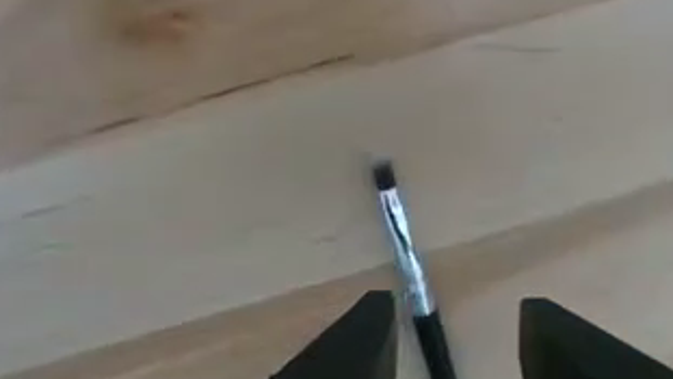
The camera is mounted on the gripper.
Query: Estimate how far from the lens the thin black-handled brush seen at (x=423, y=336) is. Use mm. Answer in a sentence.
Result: The thin black-handled brush seen at (x=423, y=336) lies at roughly 160 mm from the camera.
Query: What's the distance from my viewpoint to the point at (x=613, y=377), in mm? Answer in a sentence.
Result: The estimated depth of the point at (x=613, y=377) from the camera is 74 mm.
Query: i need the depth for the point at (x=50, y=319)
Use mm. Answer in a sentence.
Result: The camera sees the point at (x=50, y=319) at a depth of 157 mm.
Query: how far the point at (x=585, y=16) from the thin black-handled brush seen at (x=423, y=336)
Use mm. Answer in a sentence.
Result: The direct distance between the point at (x=585, y=16) and the thin black-handled brush seen at (x=423, y=336) works out to 79 mm.
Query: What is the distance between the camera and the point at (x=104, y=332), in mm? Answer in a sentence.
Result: The point at (x=104, y=332) sits 158 mm from the camera.
